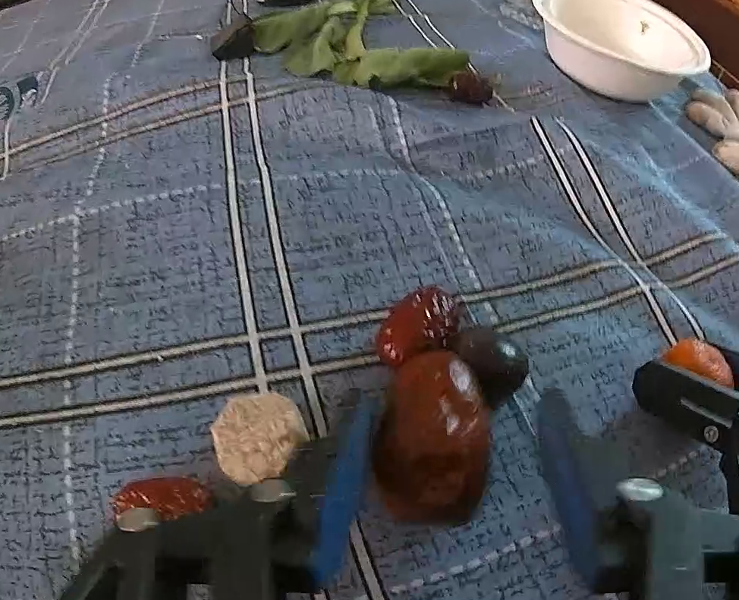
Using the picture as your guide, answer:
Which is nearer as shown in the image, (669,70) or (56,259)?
(56,259)

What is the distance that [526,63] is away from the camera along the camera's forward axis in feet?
0.981

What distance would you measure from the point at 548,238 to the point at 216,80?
208mm

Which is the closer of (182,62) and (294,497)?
(294,497)

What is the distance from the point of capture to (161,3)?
14.07 inches

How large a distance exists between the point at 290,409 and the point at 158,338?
59 millimetres

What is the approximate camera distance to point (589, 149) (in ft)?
0.683

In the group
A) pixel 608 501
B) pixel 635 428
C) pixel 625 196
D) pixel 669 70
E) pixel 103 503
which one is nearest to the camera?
pixel 608 501

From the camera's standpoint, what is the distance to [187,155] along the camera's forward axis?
0.667 feet

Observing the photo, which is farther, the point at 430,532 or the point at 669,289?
the point at 669,289

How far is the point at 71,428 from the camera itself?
127mm

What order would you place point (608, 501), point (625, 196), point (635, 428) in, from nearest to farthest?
point (608, 501) < point (635, 428) < point (625, 196)

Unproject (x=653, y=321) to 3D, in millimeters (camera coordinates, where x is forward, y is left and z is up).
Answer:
(166, -115, -10)

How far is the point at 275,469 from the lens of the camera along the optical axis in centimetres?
11.2

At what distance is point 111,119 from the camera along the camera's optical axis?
0.221 meters

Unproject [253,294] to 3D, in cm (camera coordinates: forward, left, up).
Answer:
(16.3, 4.1, 0.2)

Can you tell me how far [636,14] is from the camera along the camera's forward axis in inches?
11.85

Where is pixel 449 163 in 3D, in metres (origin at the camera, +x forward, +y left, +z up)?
(0.213, -0.037, 0.065)

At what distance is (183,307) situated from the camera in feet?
0.516

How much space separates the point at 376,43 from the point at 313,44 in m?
0.055

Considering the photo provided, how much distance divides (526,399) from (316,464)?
82mm

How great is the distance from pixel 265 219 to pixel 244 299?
0.121 feet
